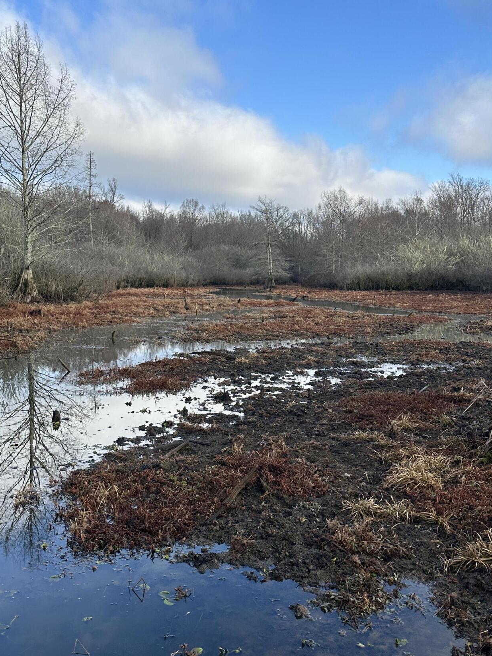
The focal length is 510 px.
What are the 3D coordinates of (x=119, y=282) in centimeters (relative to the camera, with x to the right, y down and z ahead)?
(-1064, -381, 4258)

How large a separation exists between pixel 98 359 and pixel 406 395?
25.8 ft

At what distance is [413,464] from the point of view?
5871 mm

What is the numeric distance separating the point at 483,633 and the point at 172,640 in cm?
209

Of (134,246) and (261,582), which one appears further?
(134,246)

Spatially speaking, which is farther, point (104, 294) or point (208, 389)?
point (104, 294)

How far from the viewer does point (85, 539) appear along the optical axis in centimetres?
450

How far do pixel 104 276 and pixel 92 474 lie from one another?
27936mm

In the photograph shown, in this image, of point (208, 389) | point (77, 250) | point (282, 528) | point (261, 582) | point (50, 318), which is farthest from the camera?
point (77, 250)

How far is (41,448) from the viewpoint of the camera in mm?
6813

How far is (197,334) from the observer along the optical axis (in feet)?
59.9

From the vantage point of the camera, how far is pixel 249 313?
26271 mm

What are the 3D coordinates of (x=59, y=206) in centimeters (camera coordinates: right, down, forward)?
(-953, -619, 2596)

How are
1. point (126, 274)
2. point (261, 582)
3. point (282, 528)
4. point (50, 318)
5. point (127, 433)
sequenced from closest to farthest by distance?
point (261, 582) < point (282, 528) < point (127, 433) < point (50, 318) < point (126, 274)

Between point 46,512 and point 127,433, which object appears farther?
point 127,433

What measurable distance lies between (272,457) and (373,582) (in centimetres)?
240

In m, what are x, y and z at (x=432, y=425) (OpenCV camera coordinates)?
(2.73, 1.44, 7.58)

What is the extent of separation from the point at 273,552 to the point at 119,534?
141 centimetres

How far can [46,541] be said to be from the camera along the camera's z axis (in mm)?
4516

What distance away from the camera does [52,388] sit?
10.0m

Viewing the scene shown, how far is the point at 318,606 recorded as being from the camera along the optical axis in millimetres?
3721

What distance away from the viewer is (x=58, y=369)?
467 inches

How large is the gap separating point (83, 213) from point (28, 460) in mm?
46397
